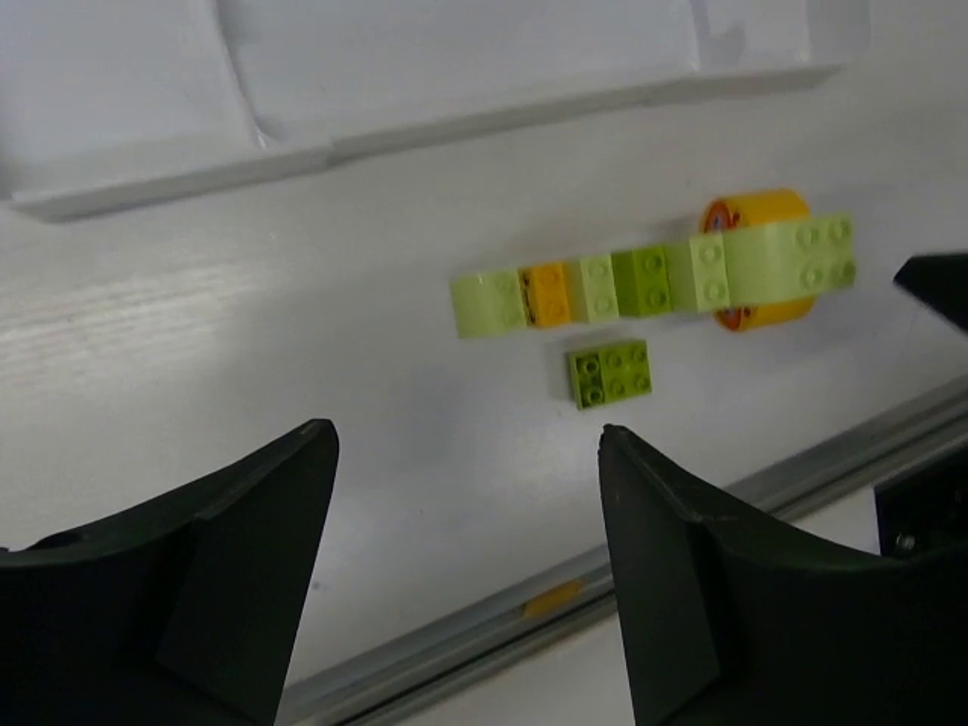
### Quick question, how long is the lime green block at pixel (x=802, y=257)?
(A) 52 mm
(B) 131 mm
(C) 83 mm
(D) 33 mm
(A)

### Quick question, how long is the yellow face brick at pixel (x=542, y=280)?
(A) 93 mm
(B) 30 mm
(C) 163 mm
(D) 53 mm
(B)

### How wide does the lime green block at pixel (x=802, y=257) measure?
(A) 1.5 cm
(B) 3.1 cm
(B)

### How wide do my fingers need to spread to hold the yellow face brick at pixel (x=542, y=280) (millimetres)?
20 mm

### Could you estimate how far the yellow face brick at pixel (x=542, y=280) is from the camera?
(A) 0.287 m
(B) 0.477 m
(A)

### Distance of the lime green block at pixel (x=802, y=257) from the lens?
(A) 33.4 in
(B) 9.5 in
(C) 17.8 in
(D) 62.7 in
(B)

